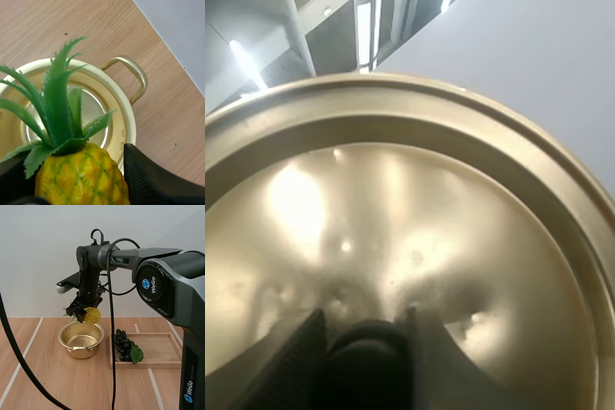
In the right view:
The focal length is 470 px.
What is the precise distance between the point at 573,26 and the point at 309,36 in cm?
323.9

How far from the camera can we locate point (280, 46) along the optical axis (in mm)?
3130

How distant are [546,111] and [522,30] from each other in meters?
0.095

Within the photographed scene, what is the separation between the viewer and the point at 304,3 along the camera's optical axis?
9.602 ft

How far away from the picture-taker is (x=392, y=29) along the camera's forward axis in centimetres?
329.7

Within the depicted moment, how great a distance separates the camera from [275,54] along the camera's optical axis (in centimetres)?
317.6

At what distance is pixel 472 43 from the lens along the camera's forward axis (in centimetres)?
51.7

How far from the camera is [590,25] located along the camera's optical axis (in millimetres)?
533

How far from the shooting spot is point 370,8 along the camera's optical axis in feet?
8.580

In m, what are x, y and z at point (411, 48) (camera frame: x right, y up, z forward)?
(0.002, 0.170, 0.510)

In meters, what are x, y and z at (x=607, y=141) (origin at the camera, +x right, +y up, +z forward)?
(0.226, 0.073, 0.528)

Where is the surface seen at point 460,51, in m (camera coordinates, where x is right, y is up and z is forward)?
(0.056, 0.169, 0.515)

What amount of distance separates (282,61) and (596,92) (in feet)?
10.443

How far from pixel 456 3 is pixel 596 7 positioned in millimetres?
166

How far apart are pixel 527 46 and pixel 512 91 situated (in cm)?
5.6

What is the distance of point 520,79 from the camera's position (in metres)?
0.521

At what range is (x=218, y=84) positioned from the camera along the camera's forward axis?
3009 mm
